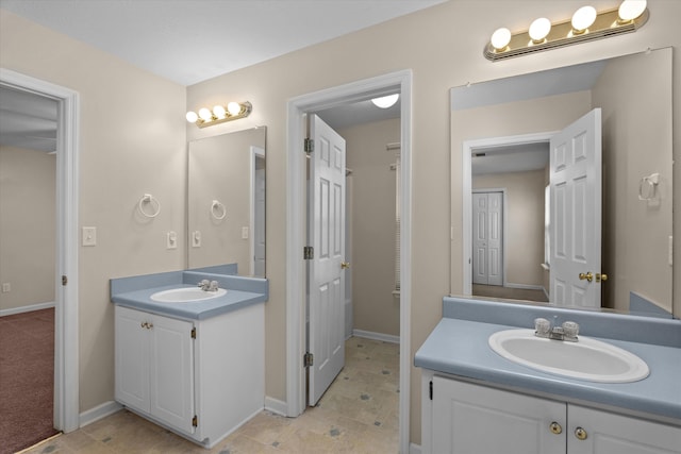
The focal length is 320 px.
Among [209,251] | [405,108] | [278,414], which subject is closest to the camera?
[405,108]

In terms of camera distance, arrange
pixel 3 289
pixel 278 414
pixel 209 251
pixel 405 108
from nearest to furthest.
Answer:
1. pixel 405 108
2. pixel 278 414
3. pixel 209 251
4. pixel 3 289

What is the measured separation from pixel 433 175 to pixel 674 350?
116cm

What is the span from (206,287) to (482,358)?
6.13ft

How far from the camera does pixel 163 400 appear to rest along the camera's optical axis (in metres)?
1.85

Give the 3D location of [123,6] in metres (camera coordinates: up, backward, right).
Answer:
(1.18, -1.69, -1.16)

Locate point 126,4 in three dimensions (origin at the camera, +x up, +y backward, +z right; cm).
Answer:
(118, -168, -114)

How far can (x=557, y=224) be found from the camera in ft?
4.85

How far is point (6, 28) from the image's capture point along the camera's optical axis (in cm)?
171

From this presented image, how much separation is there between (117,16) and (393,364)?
321cm

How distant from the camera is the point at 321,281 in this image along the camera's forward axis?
2.34 meters

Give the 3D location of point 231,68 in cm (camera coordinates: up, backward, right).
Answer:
(117, -232, -80)

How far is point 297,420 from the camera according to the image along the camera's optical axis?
6.77 ft

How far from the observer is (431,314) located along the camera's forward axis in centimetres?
169

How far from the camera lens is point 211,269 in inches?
97.5

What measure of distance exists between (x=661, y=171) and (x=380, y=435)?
1921mm

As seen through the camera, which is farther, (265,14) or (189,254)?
(189,254)

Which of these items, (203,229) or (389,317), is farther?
(389,317)

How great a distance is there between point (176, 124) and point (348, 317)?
2.55 metres

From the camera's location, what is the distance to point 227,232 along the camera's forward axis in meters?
2.40

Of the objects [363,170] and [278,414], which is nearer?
[278,414]

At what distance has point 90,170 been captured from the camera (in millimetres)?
2025

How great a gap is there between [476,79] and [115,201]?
2.36m
